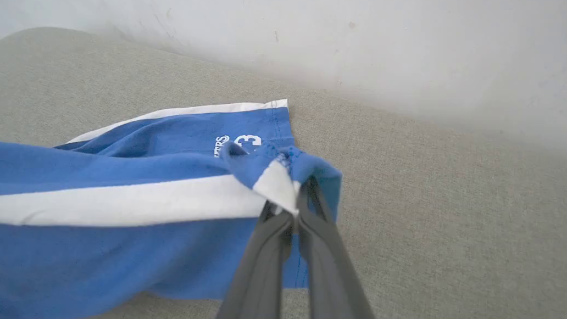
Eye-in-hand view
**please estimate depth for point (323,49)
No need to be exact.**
17 inches

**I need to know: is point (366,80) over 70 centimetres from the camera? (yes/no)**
no

